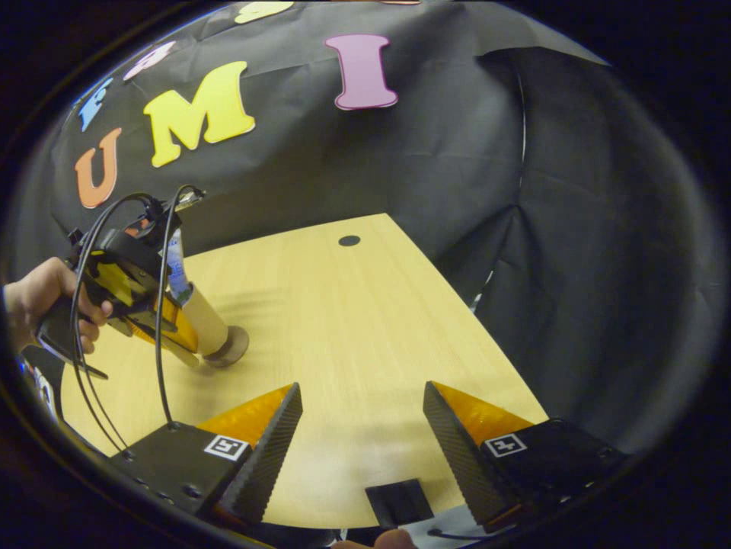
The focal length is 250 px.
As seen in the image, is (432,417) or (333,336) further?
(333,336)

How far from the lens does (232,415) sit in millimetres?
92

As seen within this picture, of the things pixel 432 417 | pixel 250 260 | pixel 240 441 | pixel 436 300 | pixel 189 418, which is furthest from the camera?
pixel 250 260

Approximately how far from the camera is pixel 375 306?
405 mm

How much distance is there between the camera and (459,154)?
60.7 cm

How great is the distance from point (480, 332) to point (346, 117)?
2.077 ft

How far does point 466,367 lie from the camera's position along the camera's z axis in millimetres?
281

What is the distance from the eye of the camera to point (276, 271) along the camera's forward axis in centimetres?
52.6

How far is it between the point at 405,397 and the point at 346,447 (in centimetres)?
9.9

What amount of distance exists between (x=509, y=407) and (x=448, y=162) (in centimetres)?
69.2

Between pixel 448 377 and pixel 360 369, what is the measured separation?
0.381ft

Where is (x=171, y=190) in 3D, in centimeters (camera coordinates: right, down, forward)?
(-58.6, -29.5, 52.5)

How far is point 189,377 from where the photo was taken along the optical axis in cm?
28.9

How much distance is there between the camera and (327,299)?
0.43 metres

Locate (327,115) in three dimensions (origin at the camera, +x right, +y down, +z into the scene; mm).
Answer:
(-97, -469, 505)

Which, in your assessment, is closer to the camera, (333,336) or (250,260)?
(333,336)

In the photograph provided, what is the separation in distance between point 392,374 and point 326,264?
31.6 cm

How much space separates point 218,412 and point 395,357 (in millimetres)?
270

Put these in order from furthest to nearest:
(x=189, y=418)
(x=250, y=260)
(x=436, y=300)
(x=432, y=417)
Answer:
(x=250, y=260) > (x=436, y=300) > (x=189, y=418) > (x=432, y=417)

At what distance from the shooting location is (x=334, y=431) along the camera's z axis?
228 millimetres

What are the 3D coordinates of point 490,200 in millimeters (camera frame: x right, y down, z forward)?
(419, -284, 709)

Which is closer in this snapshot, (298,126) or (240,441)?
(240,441)

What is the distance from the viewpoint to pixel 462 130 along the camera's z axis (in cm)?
55.6
